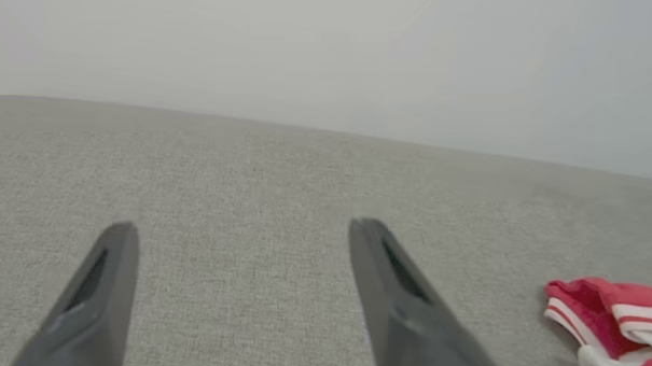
- front-most of the point at [299, 229], the point at [468, 27]: The point at [299, 229]
- camera proximity the point at [498, 148] vs the point at [300, 264]: The point at [300, 264]
- the point at [489, 96] depth from viewpoint: 69.6 cm
- the point at [243, 115] depth (from camera): 66.2 cm
- the point at [243, 115] → the point at [299, 229] length: 35.1 cm
